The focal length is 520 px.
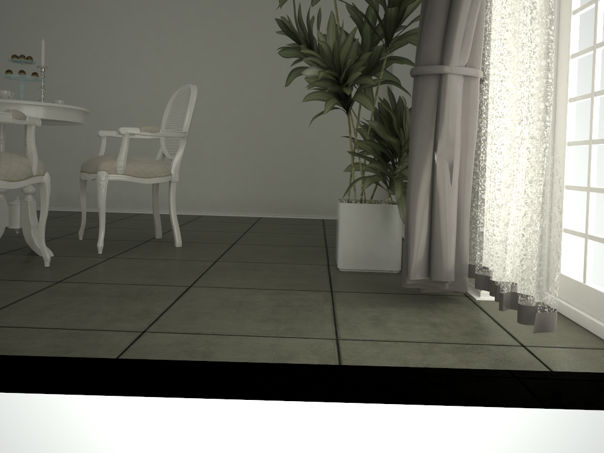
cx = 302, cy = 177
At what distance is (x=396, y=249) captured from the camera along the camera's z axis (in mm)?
2683

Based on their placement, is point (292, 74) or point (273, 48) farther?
point (273, 48)

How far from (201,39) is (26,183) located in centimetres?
316

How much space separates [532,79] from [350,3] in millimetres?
3912

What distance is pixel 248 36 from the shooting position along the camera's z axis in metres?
5.20

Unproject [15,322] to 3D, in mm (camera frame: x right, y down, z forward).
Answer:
(-949, 480, 1723)

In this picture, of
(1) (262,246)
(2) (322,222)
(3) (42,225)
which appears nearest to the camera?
(3) (42,225)

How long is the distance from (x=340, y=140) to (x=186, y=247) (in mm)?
2359

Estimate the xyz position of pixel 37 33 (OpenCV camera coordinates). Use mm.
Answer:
(-2671, -1453, 5258)

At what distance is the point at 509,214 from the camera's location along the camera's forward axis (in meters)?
1.65

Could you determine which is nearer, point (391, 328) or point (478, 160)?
point (391, 328)

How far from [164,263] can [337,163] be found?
2.75 m

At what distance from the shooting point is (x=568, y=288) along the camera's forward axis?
6.51ft

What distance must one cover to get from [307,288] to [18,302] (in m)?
1.14

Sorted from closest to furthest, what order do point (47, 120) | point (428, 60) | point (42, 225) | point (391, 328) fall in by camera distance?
1. point (391, 328)
2. point (428, 60)
3. point (42, 225)
4. point (47, 120)

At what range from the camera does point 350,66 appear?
251 cm

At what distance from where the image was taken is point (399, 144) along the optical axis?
2582mm

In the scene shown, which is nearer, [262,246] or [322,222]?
[262,246]

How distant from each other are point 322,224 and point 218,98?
1.67 meters

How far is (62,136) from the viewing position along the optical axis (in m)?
5.28

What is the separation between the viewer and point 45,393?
4.71 feet

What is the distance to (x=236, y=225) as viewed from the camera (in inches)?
178

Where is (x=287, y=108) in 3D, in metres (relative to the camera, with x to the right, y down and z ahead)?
(-0.14, -0.68, 5.21)
